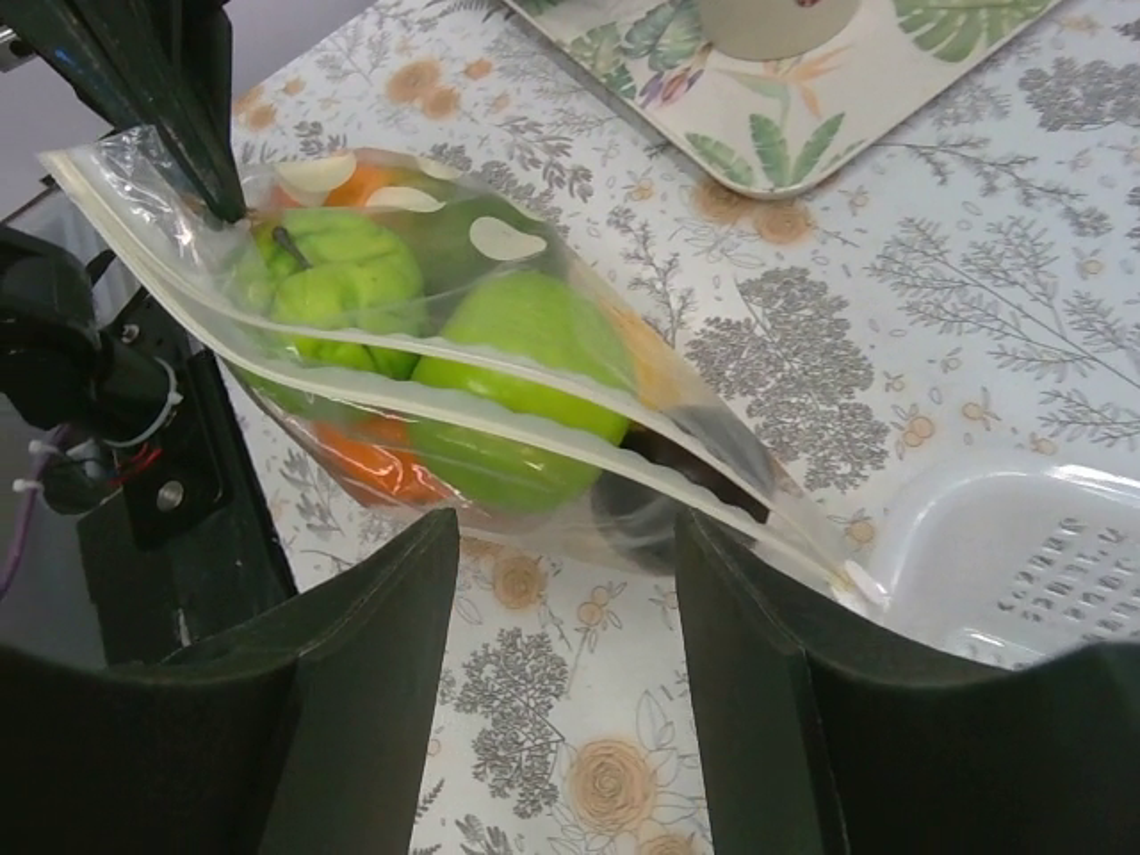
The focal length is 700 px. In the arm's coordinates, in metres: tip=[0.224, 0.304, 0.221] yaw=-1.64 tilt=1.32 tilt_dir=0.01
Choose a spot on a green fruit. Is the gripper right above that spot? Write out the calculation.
Green fruit: pixel (531, 316)
Spot straight below the gripper: (691, 653)
Error right in the image ≈ -0.020 m
Error up in the image ≈ 0.077 m
Image right, in the arm's axes = (cos(yaw), sin(yaw)) = (cos(-1.64), sin(-1.64)) = (-0.069, -0.998)
Image up, in the arm's axes = (-sin(yaw), cos(yaw)) = (0.998, -0.069)
Move = error right * image right + error up * image up = -0.020 * (-0.069, -0.998) + 0.077 * (0.998, -0.069) = (0.078, 0.015) m
New position = tip + move = (0.224, 0.304) + (0.078, 0.015) = (0.302, 0.319) m
Length of the move = sqrt(0.078^2 + 0.015^2) = 0.079 m
Lined up (within 0.02 m)? 0.079 >= 0.02, so no
